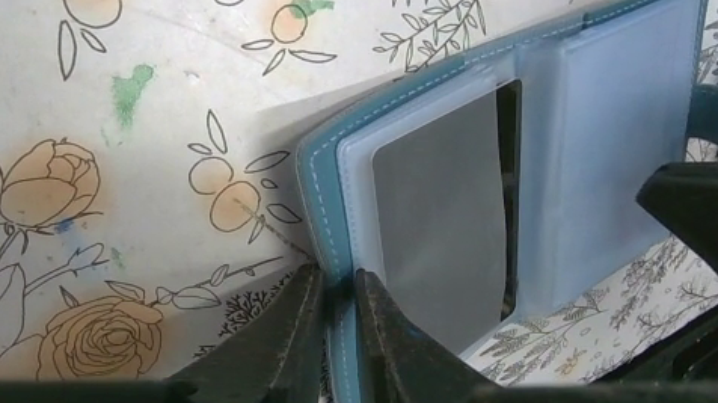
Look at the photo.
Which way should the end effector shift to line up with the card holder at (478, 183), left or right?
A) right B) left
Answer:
A) right
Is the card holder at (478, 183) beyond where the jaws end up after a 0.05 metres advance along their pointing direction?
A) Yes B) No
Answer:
B) No
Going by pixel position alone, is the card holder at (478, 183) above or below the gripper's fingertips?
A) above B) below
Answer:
A) above
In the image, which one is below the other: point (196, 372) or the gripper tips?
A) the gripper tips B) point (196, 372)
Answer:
B) point (196, 372)
